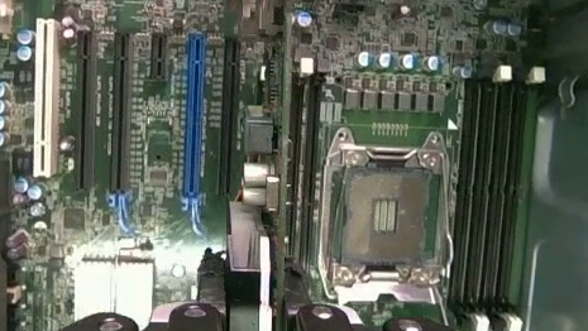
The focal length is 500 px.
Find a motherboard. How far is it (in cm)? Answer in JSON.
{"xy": [151, 153], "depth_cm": 28.6}
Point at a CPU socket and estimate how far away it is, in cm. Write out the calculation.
Position in the image: (383, 215)
Edges: (379, 293), (387, 145)
Apparent size = √((387 − 379)² + (293 − 145)²) = 148 px
True size ≈ 8.6 cm
Distance from the camera = focal length × true size / apparent size = 500 × 8.6 / 148 = 29.1 cm
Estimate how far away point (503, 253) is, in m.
0.298
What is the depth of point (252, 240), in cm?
13.9
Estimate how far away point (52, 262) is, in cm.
28.6
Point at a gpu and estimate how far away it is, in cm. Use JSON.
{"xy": [249, 257], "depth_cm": 13.4}
